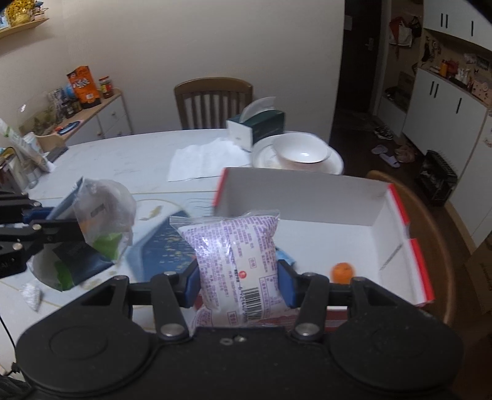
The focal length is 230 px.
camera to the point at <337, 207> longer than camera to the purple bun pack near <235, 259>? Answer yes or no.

yes

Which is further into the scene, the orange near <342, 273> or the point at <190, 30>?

the point at <190, 30>

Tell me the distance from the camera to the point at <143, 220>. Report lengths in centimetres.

43.0 cm

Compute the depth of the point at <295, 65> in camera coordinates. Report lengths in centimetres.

104.6 cm

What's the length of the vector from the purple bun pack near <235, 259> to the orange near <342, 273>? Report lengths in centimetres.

23.8 cm

